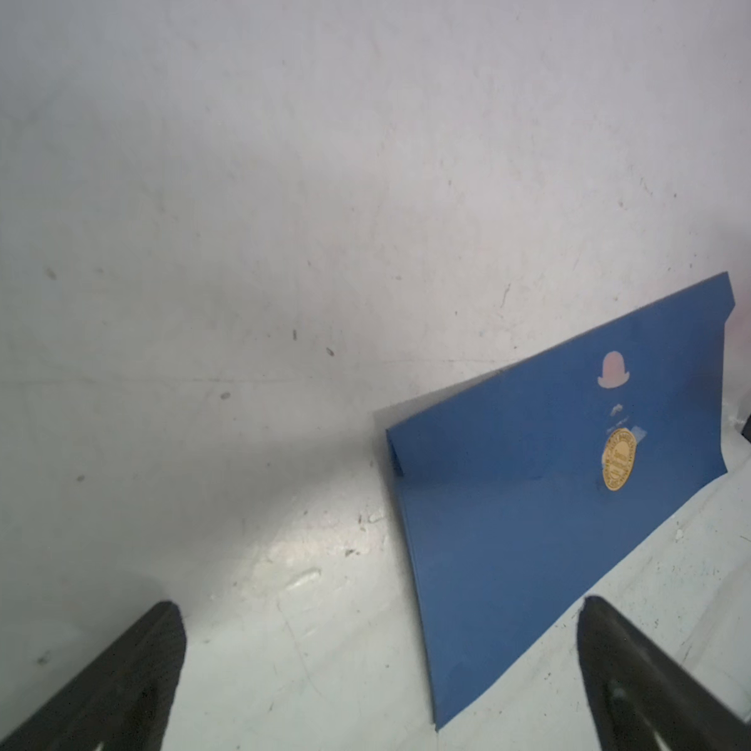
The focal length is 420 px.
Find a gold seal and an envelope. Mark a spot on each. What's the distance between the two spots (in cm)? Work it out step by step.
Gold seal: pixel (619, 447), depth ≈ 18.3 cm
Envelope: pixel (540, 470), depth ≈ 15.7 cm
Difference in the image plane ≈ 4.6 cm
Depth difference = 18.3 − 15.7 = 2.6 cm
Total distance = √(difference in the image plane² + depth difference²) = √(4.6² + 2.6²) = 5.3 cm
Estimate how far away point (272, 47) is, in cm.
8.8
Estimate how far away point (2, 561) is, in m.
0.08
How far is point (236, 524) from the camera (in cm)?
10.0
